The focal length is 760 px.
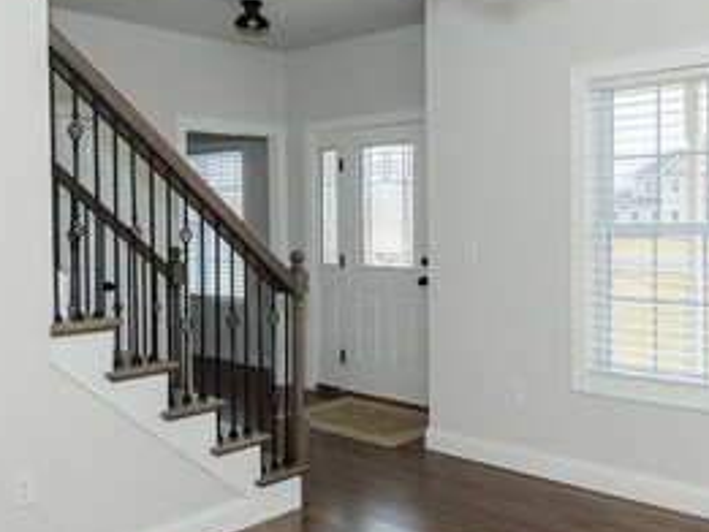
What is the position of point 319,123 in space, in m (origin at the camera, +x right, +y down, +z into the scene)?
(-0.24, -1.10, 5.83)

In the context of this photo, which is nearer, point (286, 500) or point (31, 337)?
point (31, 337)

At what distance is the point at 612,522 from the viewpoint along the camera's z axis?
3223 millimetres

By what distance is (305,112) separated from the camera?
595 centimetres

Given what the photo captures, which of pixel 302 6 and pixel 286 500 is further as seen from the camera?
pixel 302 6

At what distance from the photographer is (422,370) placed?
5.28m

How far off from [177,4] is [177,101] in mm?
911

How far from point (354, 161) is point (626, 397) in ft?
9.36

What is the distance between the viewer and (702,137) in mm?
3238

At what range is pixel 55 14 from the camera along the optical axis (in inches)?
196

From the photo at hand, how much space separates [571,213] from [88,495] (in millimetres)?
2375

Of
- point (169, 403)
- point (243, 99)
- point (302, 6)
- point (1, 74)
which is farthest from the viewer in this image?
point (243, 99)

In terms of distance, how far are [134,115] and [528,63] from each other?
1.94 metres

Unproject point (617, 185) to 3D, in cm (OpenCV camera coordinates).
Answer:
(128, -39, 353)

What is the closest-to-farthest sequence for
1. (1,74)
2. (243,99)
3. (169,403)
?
(1,74)
(169,403)
(243,99)

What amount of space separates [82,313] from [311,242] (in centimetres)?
307

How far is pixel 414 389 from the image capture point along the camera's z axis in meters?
5.33

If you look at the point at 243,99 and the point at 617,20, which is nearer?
the point at 617,20

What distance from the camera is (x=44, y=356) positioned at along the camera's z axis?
2.76 metres

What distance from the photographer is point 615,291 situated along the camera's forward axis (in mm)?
3579

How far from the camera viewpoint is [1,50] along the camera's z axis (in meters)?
2.63

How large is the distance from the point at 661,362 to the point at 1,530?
2.70m

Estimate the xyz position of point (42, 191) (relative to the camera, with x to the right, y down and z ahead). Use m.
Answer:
(-1.04, -0.26, 2.73)
